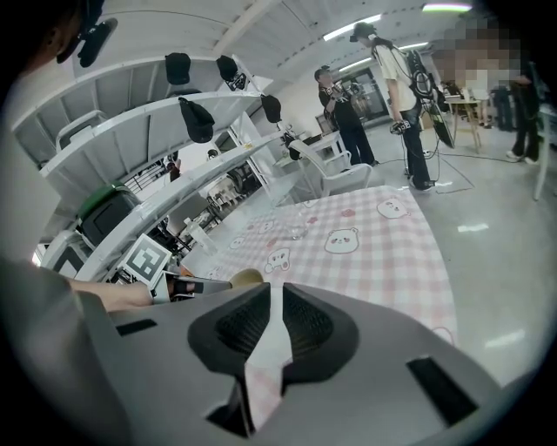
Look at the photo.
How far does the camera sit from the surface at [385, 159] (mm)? ~1731 mm
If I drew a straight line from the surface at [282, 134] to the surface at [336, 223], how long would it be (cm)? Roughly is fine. ~109 cm
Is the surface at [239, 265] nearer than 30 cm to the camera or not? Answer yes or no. no
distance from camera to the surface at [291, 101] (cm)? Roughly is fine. ~356 cm
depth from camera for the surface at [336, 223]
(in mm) ~347 mm
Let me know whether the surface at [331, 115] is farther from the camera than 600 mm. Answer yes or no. yes
